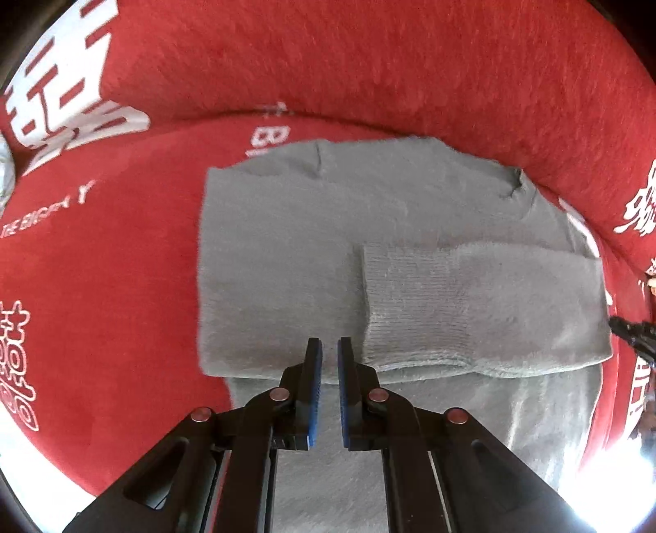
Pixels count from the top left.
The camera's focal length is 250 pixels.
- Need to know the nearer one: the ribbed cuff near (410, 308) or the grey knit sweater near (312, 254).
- the ribbed cuff
